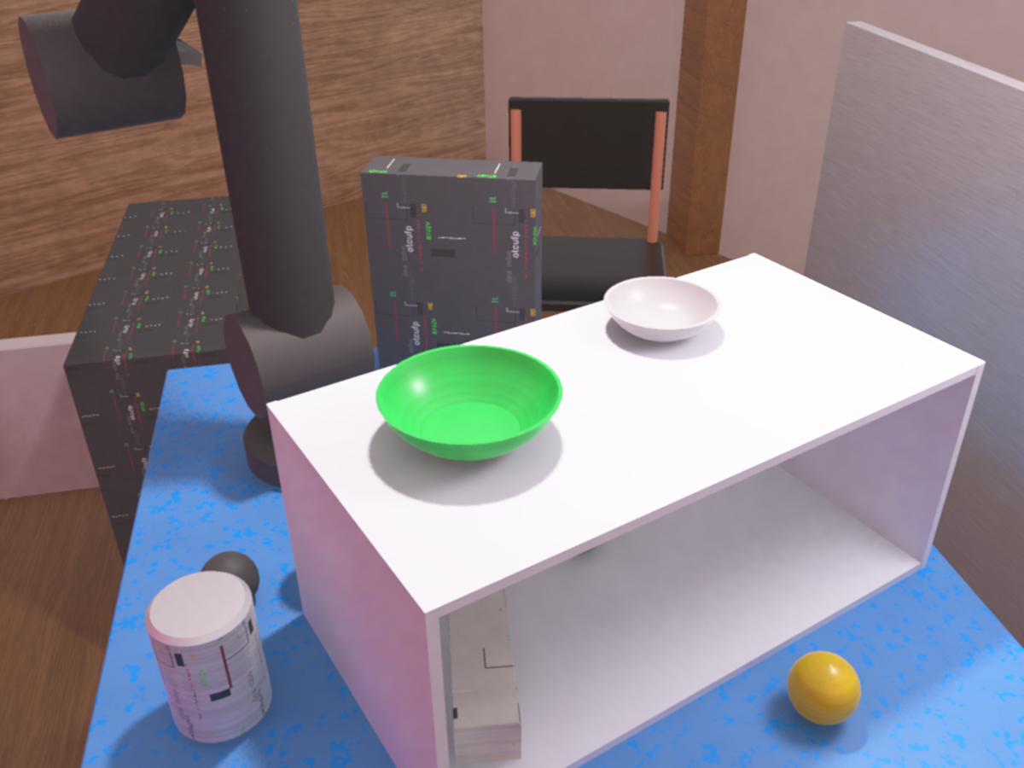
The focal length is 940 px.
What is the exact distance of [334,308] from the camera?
3.039 feet

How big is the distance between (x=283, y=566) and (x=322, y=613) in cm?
13.2

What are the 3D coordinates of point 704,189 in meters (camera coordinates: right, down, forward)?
(0.720, -0.730, 3.519)

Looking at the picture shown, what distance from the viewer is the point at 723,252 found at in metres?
3.655

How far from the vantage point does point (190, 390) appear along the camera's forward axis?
112.9 centimetres

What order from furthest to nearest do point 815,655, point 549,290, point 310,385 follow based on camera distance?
point 549,290, point 310,385, point 815,655

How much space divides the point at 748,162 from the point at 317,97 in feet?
5.855

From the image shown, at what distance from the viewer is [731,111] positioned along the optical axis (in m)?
3.382

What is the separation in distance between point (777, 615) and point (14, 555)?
6.638ft

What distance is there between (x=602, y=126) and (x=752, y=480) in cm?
171.3

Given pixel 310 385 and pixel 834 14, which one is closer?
pixel 310 385

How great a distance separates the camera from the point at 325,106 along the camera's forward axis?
395.5 cm

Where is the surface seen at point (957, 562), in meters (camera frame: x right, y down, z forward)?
(0.487, 0.195, 1.027)

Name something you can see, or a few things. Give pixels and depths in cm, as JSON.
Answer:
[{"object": "box", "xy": [450, 250], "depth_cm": 104.4}]

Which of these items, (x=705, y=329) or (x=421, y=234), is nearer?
(x=705, y=329)

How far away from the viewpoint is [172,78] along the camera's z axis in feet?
2.847

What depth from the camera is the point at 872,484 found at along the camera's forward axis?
0.871 meters

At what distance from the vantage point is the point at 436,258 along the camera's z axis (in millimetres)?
1052
